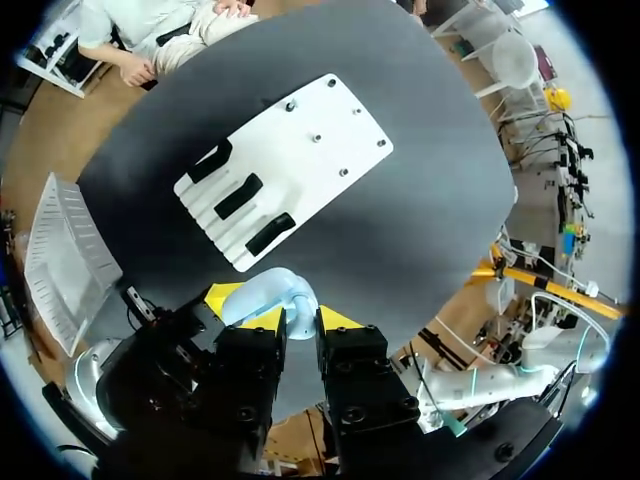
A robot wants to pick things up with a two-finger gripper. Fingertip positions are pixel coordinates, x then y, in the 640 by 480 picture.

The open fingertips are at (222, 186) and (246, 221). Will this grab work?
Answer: Yes

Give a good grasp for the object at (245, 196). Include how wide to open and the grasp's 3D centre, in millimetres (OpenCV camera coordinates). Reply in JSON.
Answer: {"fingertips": [[230, 185], [250, 210]], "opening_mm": 43, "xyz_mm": [-88, -46, 261]}

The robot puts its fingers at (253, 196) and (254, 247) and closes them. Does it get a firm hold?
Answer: No

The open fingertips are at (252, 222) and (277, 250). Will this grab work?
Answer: Yes

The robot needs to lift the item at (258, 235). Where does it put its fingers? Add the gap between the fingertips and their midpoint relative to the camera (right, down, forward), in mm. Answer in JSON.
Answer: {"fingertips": [[258, 220], [280, 245]], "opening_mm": 43, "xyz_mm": [-51, -1, 272]}

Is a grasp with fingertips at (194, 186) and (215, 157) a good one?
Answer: No

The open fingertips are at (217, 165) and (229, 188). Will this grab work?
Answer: No

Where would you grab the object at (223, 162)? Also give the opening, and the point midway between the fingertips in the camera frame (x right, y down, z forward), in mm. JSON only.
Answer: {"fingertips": [[205, 152], [222, 175]], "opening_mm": 43, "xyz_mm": [-124, -91, 248]}

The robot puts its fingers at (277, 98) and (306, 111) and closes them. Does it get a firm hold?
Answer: Yes

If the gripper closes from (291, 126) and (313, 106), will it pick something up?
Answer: No

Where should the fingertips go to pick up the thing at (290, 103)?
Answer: [[282, 100], [300, 112]]

